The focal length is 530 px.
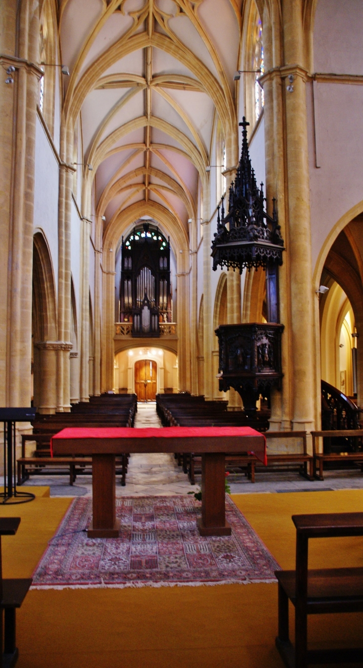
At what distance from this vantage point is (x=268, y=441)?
30.3 ft

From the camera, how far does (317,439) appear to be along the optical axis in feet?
31.5

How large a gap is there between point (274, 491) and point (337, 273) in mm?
9944

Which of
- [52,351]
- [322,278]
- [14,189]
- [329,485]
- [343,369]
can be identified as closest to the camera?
[329,485]

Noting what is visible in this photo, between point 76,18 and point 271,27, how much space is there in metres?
6.32

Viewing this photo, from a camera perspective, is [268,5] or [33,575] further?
[268,5]

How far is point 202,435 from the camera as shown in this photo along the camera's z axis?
496 centimetres

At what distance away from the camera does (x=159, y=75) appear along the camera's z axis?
17.8m

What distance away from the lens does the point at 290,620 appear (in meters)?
3.18

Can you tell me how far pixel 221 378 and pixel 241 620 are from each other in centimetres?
695

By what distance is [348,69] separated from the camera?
35.1ft

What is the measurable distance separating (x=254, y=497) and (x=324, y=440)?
4381mm

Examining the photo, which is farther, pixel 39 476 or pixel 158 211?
pixel 158 211

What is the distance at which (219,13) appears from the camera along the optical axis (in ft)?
46.7

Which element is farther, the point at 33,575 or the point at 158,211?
the point at 158,211

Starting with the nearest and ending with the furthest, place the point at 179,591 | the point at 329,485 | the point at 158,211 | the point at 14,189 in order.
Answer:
1. the point at 179,591
2. the point at 329,485
3. the point at 14,189
4. the point at 158,211

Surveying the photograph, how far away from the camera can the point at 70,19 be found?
14.0m

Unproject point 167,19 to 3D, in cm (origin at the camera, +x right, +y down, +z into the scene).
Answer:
(-41, -904, 1520)

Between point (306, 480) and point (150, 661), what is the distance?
5777 mm

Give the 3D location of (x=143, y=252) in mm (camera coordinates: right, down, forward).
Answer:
(-2427, -5188, 33688)

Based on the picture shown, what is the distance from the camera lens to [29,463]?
7.77m

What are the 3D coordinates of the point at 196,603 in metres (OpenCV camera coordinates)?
(0.10, 1.75, 3.45)

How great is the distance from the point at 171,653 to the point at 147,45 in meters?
16.7
